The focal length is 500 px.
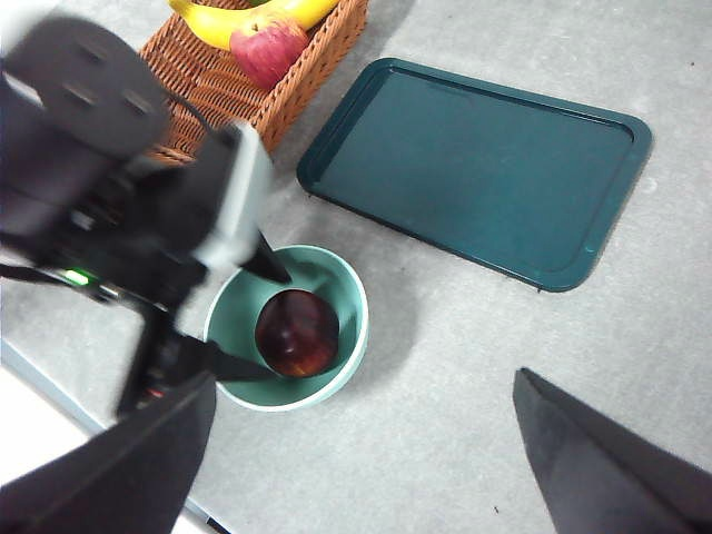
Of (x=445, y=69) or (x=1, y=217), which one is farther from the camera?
(x=445, y=69)

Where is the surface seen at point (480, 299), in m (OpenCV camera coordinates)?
(0.086, 0.026, 0.374)

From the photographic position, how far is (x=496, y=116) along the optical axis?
0.44 meters

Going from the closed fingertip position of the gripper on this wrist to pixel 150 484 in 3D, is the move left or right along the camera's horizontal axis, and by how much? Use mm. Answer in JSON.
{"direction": "left", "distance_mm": 40}

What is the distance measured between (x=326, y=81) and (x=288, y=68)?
60 mm

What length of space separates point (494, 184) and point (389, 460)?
228mm

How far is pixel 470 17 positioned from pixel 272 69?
0.20m

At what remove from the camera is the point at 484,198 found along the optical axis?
15.95 inches

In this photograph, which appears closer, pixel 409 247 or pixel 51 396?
pixel 409 247

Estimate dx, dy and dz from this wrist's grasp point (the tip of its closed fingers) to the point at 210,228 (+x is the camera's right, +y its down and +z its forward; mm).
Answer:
(-75, -47, 117)

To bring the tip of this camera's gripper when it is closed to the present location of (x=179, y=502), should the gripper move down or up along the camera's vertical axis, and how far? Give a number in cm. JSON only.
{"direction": "down", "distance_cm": 1.9}

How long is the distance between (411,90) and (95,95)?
13.16 inches

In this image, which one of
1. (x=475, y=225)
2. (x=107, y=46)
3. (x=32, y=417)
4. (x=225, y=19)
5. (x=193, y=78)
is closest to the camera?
(x=107, y=46)

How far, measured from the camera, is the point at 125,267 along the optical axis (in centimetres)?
24.3

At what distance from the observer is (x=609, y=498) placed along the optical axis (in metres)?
0.08

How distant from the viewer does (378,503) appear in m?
0.33

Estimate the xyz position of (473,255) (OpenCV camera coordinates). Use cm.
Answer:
(8.3, -0.8, 38.3)

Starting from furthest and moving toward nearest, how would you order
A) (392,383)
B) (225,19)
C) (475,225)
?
(225,19), (475,225), (392,383)

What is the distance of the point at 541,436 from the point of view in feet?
0.35

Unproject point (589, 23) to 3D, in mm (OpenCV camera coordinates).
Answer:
(204, -220, 459)

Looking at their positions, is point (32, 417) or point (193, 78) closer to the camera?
point (32, 417)

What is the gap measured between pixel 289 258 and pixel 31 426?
271mm

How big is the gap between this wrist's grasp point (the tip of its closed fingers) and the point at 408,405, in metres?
0.24

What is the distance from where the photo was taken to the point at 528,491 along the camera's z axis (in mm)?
313

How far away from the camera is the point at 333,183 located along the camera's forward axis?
0.45m

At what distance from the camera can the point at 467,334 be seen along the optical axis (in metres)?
0.36

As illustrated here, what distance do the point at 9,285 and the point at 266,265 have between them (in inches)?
12.75
